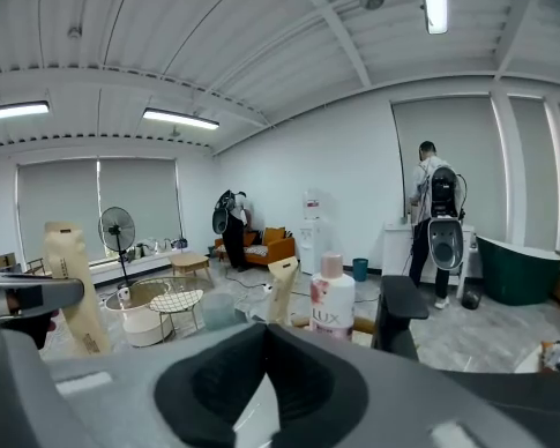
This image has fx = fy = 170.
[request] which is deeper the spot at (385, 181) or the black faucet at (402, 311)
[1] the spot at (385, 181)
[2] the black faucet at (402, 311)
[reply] 1
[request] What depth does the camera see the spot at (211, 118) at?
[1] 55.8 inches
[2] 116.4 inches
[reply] 2
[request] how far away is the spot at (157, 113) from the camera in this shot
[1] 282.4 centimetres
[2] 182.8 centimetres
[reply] 2
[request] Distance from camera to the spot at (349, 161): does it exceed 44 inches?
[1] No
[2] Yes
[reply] 2
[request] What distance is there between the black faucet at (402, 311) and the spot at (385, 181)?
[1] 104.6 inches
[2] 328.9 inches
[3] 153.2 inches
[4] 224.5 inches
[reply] 1
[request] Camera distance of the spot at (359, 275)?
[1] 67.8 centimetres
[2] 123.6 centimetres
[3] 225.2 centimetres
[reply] 3
